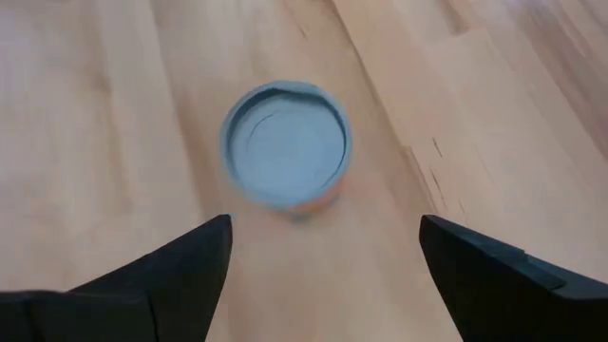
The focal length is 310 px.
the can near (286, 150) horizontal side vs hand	left
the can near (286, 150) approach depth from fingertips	1.8 inches
